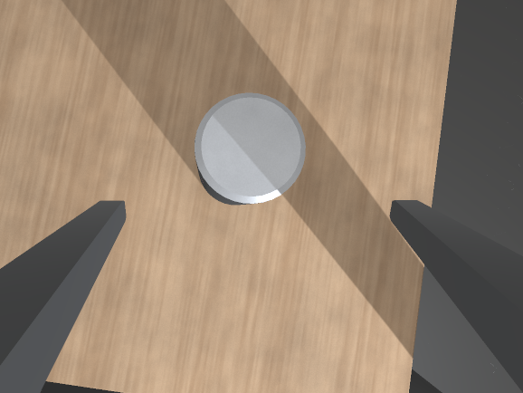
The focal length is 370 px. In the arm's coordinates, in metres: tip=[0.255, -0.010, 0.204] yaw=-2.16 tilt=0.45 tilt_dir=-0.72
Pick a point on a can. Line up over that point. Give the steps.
Can: at (249, 149)
Spot straight below the gripper: (226, 208)
Gap right in the picture ≈ 0.007 m
Gap up in the picture ≈ 0.033 m
Picture right, in the arm's axes = (cos(yaw), sin(yaw)) = (cos(-2.16), sin(-2.16)) = (-0.556, -0.831)
Picture up, in the arm's axes = (-sin(yaw), cos(yaw)) = (0.831, -0.556)
Move = gap right × picture right + gap up × picture up = 0.007 × (-0.556, -0.831) + 0.033 × (0.831, -0.556) = (0.024, -0.024) m
New position = tip + move = (0.255, -0.010) + (0.024, -0.024) = (0.279, -0.034) m
Distance to move = √(0.024² + (-0.024)²) = 0.034 m
Lined up to begin with (within 0.02 m)? 0.034 ≥ 0.02, so no
